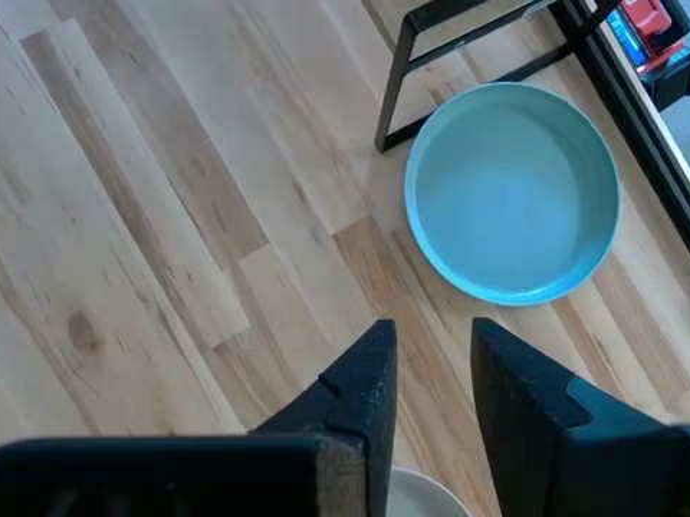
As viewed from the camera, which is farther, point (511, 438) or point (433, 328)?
point (433, 328)

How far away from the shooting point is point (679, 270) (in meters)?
0.392

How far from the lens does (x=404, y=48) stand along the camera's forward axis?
0.749 ft

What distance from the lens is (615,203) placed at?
376 mm

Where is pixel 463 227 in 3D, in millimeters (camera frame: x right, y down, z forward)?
(101, -26, 385)

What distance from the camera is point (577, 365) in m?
0.382

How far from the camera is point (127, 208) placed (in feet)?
1.241

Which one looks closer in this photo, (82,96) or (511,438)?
(511,438)

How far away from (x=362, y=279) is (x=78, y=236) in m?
0.220

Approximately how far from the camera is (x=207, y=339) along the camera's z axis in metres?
0.373

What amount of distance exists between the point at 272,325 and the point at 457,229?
0.170 m

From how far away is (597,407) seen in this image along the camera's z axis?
62 mm

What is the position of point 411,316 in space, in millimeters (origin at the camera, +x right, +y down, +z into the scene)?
(56, 48, 380)

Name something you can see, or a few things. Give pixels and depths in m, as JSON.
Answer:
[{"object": "pale grey-green plate", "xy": [513, 193], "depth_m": 0.389}]

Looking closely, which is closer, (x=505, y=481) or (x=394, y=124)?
(x=505, y=481)

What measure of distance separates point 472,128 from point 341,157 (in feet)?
0.377

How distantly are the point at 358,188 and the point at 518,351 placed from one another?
1.026 feet

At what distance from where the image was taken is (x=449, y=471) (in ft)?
1.221
